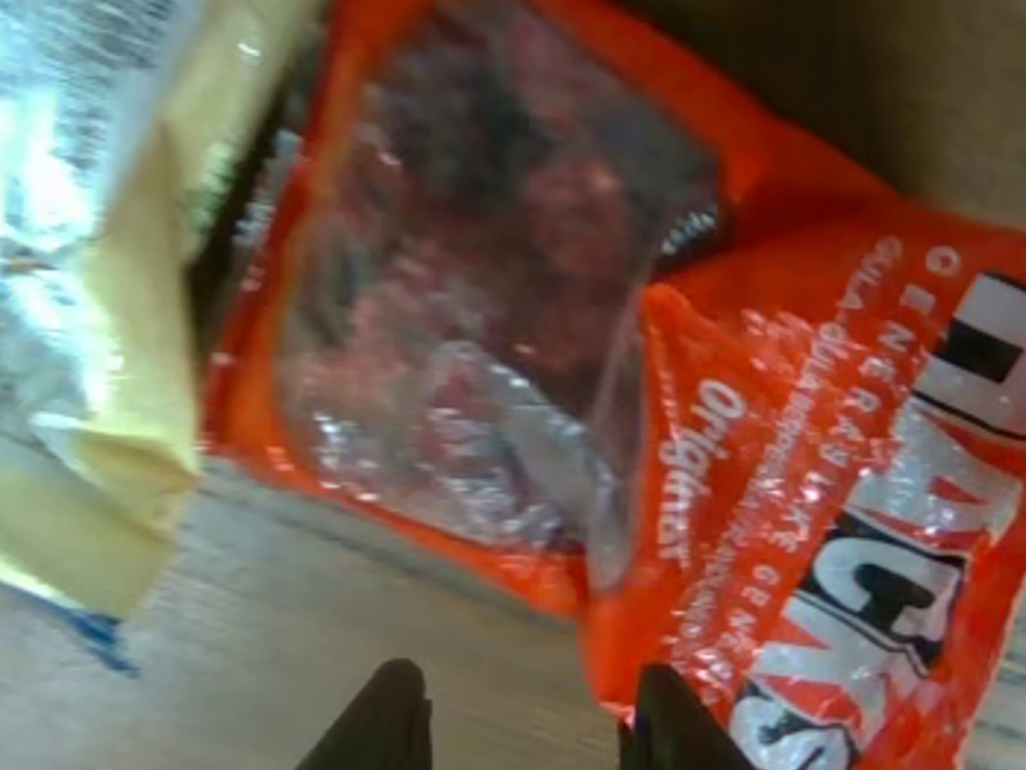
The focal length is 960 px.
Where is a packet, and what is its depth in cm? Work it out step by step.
Position in the image: (709, 389)
Edge pixels: (297, 162), (1024, 579)
Span in pixels = sqrt((1024 - 297)**2 + (579 - 162)**2) = 838 px
Actual span ~ 11.3 cm
Depth = focal length * actual span / span in pixels = 960 * 11.3 / 838 = 12.9 cm
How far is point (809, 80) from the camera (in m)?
0.144
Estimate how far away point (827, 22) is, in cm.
14.1
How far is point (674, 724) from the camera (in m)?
0.077
